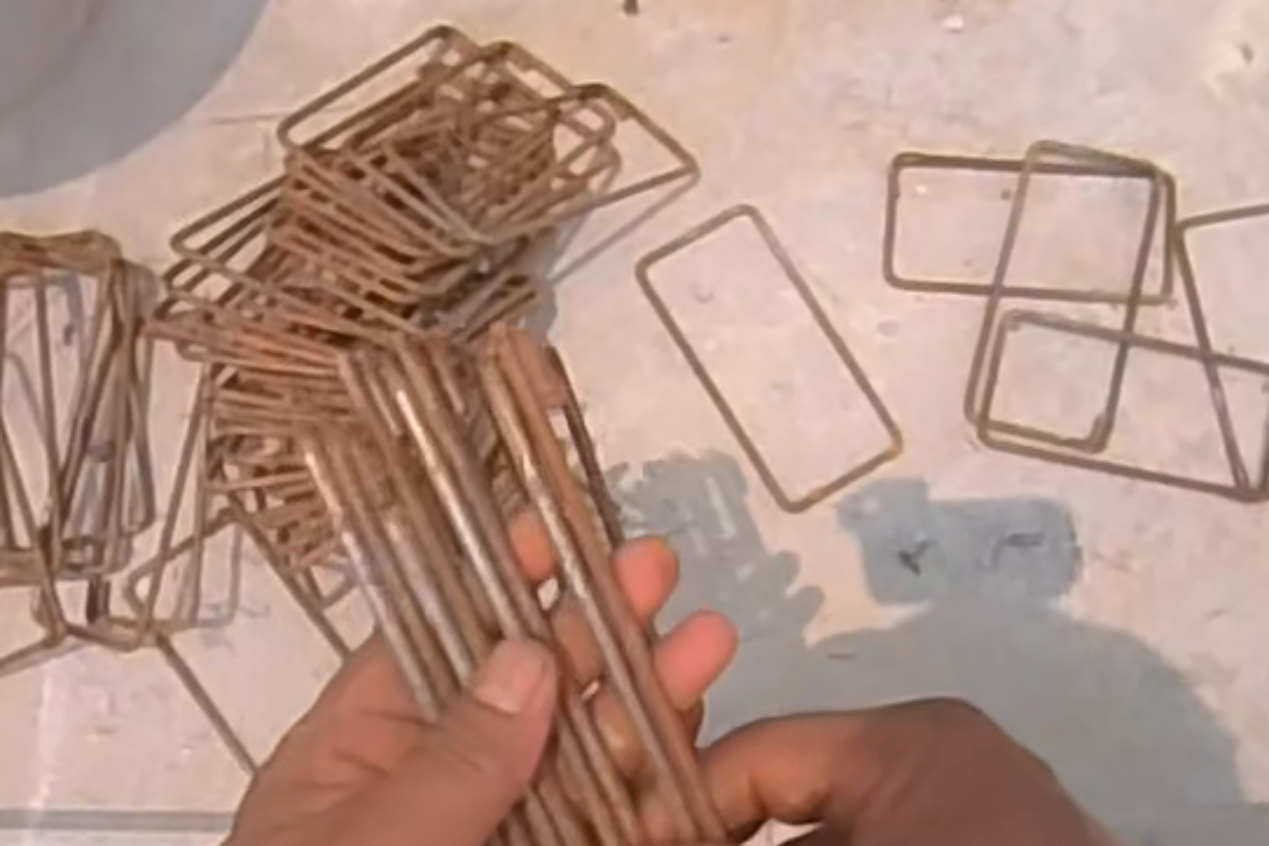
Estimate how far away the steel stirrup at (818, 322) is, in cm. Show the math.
Edge pixels: (688, 229), (850, 488)
Physical size ≈ 15.4 cm
Size in pixels = √((850 - 688)² + (488 - 229)²) = 305 px
Focal length ≈ 1460 px
Distance = focal length · physical size / size in pixels = 1460 · 15.4 / 305 = 73.7 cm
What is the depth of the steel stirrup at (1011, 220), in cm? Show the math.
Edge pixels: (883, 207), (1175, 247)
Physical size ≈ 15.1 cm
Size in pixels = √((1175 - 883)² + (247 - 207)²) = 295 px
Distance = focal length · physical size / size in pixels = 1460 · 15.1 / 295 = 74.7 cm
